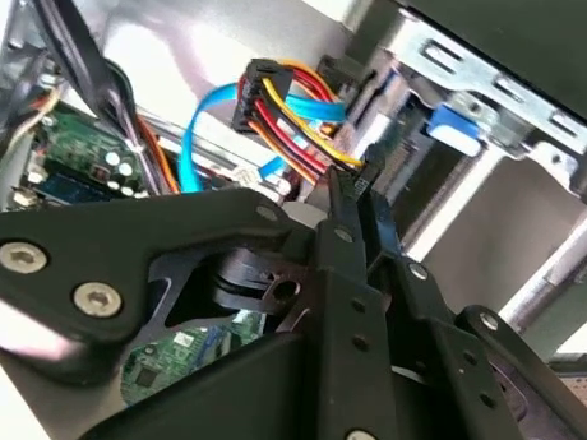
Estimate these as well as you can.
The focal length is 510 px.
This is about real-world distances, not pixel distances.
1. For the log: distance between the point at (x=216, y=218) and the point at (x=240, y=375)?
Around 37 millimeters.
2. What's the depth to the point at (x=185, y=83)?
Around 319 millimeters.
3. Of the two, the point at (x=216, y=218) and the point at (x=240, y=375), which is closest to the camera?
The point at (x=240, y=375).
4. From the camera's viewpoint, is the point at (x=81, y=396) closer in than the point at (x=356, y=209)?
Yes.
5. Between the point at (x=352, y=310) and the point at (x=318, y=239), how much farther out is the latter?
Around 28 millimeters.
